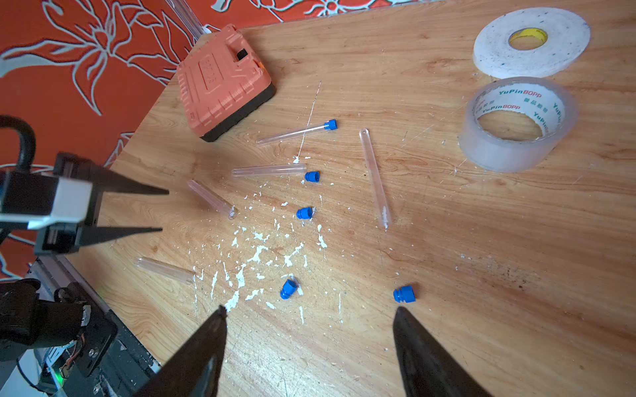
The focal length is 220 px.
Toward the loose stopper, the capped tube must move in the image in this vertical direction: down.
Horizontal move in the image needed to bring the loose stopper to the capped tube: left.
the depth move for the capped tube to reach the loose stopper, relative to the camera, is closer
